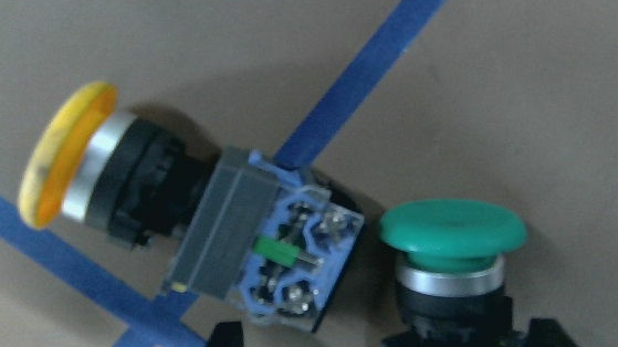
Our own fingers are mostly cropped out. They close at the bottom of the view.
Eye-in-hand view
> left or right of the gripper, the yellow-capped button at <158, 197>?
left
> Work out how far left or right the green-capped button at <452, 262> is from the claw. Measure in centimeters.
right 1.3 centimeters
